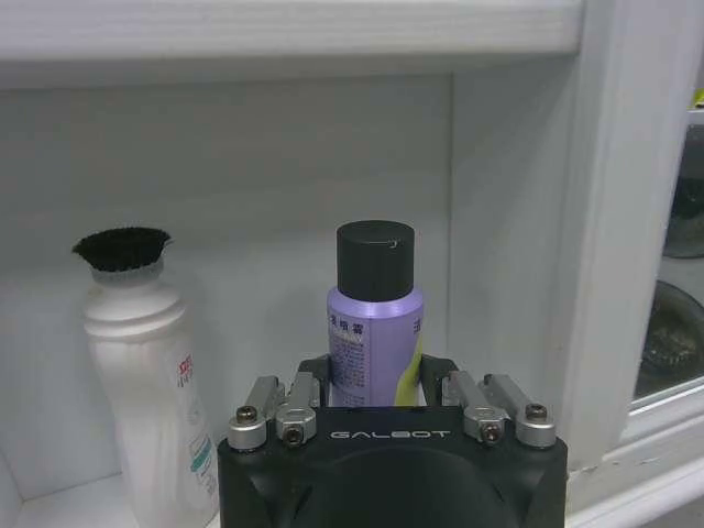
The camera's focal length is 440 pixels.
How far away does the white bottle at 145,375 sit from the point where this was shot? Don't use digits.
Nineteen centimetres
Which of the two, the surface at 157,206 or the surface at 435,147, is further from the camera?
The surface at 435,147
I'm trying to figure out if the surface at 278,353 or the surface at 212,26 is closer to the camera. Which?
The surface at 212,26
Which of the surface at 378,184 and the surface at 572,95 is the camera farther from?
The surface at 378,184
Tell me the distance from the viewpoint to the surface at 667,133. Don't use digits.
Eighteen centimetres
